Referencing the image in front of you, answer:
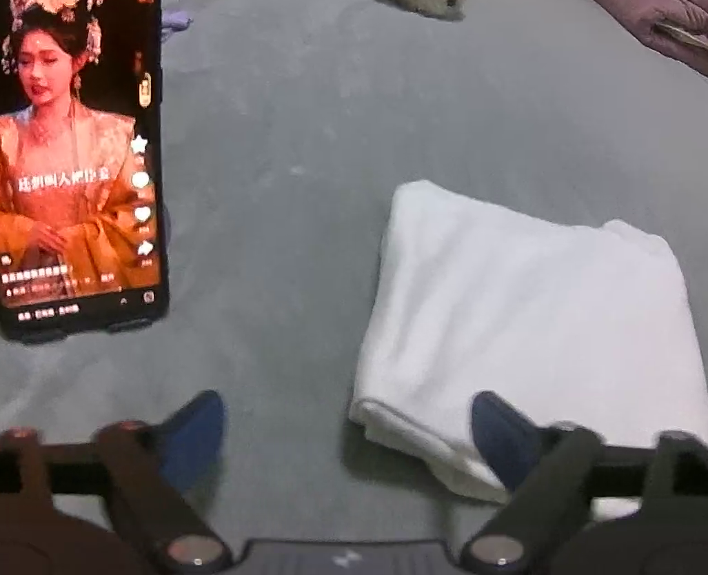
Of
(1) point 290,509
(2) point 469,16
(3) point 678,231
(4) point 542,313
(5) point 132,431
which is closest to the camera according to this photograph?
(5) point 132,431

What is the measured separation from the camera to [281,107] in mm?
329

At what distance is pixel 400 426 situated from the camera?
17.3cm

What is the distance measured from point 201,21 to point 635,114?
0.493 m

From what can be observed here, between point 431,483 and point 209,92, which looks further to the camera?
point 209,92

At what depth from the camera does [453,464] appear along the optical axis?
0.172m

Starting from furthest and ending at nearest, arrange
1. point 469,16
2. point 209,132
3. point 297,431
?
1. point 469,16
2. point 209,132
3. point 297,431

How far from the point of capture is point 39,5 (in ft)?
0.431

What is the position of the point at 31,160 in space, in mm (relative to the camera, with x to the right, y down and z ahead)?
(-116, -45, 155)

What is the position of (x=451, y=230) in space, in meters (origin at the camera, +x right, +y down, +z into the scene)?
(0.045, -0.026, 0.235)

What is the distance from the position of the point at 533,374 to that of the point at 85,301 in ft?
0.630

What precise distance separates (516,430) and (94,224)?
0.530 feet

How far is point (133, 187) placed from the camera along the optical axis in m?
0.180

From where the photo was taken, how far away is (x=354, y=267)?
0.247 meters

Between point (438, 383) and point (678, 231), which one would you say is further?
point (678, 231)

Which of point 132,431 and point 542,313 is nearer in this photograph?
point 132,431

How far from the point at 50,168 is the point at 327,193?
0.152m

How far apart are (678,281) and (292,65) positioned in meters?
0.318

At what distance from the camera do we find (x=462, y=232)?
23.8cm

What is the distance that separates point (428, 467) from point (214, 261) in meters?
0.130

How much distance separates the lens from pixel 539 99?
0.460m

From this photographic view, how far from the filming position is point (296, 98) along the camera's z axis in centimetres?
34.1

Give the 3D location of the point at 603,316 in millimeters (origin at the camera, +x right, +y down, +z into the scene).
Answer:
(130, 16, 247)
